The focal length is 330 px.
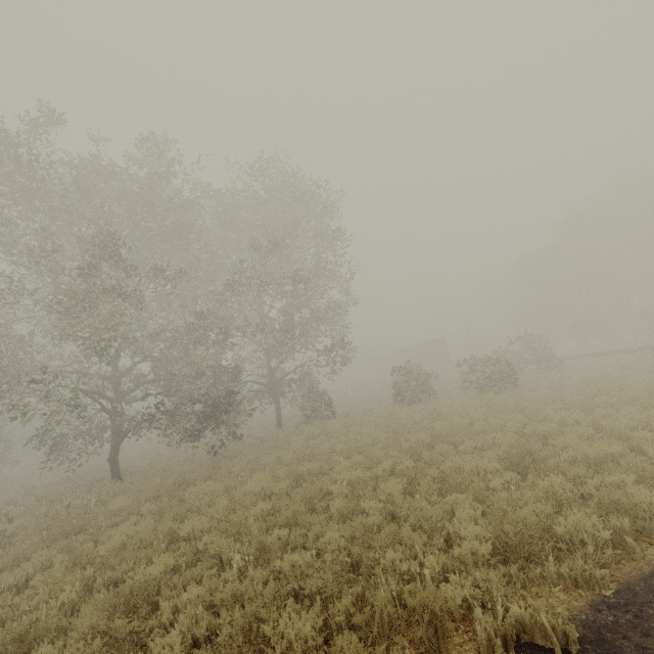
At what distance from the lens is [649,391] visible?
12.5 metres

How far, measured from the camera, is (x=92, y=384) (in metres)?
19.7

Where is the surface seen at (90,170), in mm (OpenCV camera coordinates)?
(-10846, -7192, 14992)

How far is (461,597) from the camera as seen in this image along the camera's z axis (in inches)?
163

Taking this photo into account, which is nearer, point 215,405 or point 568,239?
point 215,405

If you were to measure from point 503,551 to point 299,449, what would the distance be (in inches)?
384

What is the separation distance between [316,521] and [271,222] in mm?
17145

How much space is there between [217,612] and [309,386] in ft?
64.7

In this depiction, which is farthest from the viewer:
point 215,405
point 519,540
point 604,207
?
point 604,207

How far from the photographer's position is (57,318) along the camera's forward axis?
12.6 m

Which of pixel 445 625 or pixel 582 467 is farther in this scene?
pixel 582 467

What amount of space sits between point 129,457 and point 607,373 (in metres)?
29.4

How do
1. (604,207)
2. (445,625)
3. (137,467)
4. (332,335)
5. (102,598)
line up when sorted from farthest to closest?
(604,207)
(332,335)
(137,467)
(102,598)
(445,625)

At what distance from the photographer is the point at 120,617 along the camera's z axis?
4879 millimetres

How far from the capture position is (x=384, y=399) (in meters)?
27.5

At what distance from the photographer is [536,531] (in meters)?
4.72

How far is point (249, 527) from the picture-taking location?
6934mm

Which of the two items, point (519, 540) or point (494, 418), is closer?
point (519, 540)

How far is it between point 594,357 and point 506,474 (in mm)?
23098

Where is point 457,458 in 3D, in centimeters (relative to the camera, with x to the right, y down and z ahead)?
(335, 338, 841)

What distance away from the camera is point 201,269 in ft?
58.4
